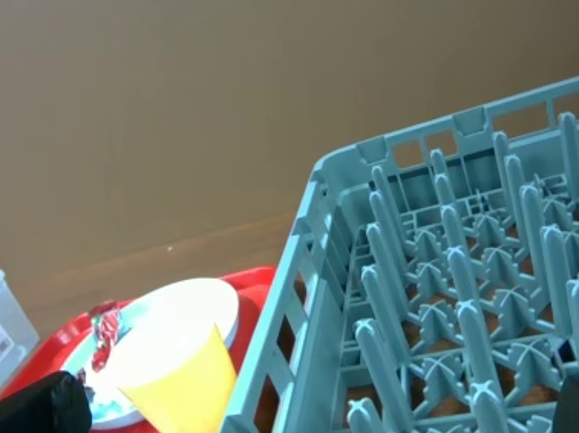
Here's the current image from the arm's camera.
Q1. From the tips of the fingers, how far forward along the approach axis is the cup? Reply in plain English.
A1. The fingertips would draw level with the cup after a forward move of 161 millimeters.

